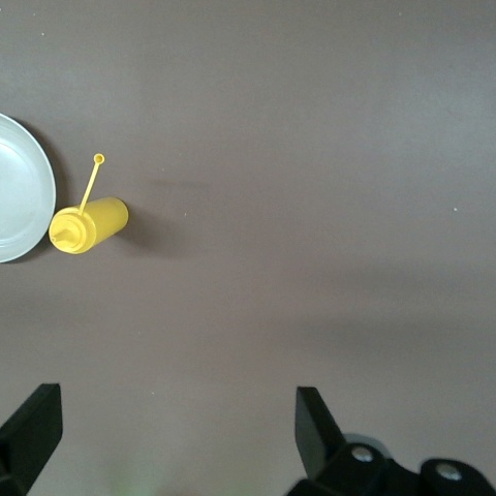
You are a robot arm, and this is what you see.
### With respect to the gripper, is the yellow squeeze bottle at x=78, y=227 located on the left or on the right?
left

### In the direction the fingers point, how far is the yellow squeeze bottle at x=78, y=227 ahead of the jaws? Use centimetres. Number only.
23.1

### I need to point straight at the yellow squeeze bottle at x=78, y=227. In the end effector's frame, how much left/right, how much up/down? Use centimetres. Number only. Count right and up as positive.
(-11.3, 5.5)

